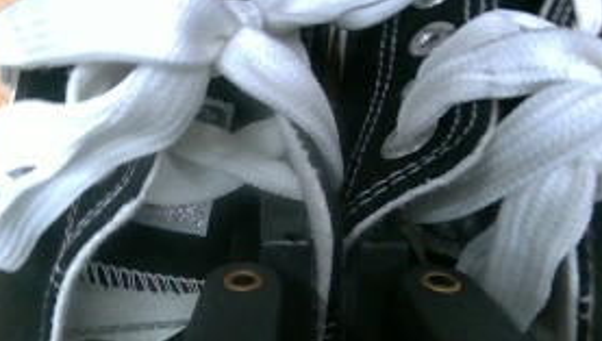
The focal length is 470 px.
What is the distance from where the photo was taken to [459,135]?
0.090m

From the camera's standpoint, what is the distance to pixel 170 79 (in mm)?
79

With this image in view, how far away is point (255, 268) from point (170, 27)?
4.1 centimetres

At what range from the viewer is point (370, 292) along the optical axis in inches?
3.12

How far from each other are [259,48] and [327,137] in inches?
0.81

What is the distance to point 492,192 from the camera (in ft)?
0.285

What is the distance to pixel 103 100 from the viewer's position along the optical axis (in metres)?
0.080

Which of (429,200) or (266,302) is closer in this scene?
(266,302)

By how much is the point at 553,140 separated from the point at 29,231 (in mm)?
95

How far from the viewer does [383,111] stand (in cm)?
9.8

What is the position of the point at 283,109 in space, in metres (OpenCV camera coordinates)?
(-0.003, -0.011, 0.085)

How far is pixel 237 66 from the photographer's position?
82 mm

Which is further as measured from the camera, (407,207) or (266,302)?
(407,207)

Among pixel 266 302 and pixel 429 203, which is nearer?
pixel 266 302

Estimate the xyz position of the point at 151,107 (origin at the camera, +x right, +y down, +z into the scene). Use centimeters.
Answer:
(-2.6, -1.1, 8.0)

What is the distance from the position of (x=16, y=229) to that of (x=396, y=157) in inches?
2.91

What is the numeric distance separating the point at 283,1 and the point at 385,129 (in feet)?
0.104

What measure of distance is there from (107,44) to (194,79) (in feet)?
0.049

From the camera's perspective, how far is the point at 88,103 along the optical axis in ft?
0.265

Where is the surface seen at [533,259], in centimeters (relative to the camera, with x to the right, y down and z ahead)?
(4.0, 1.6, 8.5)

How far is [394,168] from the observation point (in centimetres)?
9.4
